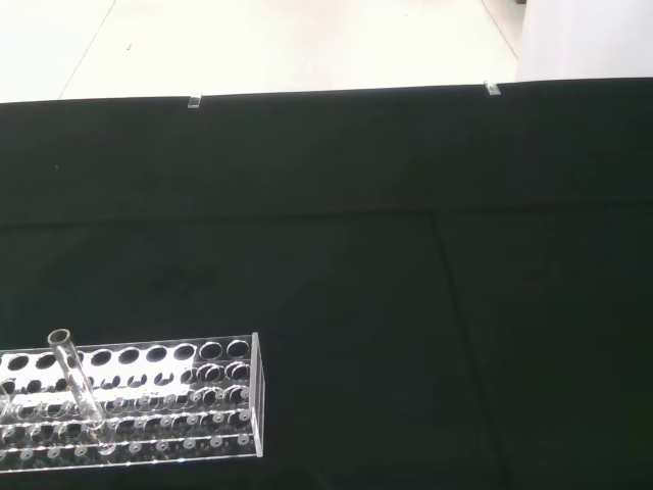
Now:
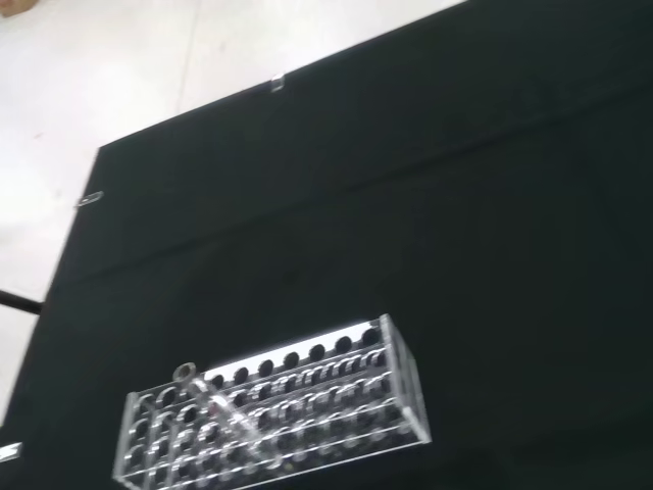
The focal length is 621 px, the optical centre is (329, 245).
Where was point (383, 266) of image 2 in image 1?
[256, 294]
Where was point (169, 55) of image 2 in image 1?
[72, 35]
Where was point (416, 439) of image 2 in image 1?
[252, 451]
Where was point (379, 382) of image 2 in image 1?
[230, 393]
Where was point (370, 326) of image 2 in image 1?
[240, 340]
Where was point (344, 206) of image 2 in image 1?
[233, 231]
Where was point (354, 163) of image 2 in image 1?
[251, 196]
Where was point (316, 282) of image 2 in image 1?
[190, 292]
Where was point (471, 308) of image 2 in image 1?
[326, 349]
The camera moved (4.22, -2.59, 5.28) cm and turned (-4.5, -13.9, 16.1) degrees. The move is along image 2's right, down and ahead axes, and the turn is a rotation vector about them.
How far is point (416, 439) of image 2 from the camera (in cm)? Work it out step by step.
In image 1: (252, 451)
Lens distortion: small
Without the rotation = (252, 451) rotated by (4.5, 13.9, -16.1) degrees = (454, 392)
Disparity in y = 392 − 439 = -47 px
Pixels from centre = 392 − 245 = 147 px
Depth = (focal length × move down − pixels from centre × move ahead) / disparity = (621 × (-2.59) − 147 × 5.28) / (-47) = (-1608.39 − 776.16) / (-47) = -2384.55 / (-47) = 50.7 cm
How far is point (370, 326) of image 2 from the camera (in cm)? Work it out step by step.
In image 1: (240, 340)
Lens distortion: small
Without the rotation = (240, 340) rotated by (4.5, 13.9, -16.1) degrees = (412, 291)
Disparity in x = 412 − 370 = 42 px
Pixels from centre = 412 − 329 = 83 px
Depth = (focal length × move right − pixels from centre × move ahead) / disparity = (621 × 4.22 − 83 × 5.28) / 42 = (2620.62 − 438.24) / 42 = 2182.38 / 42 = 52.0 cm
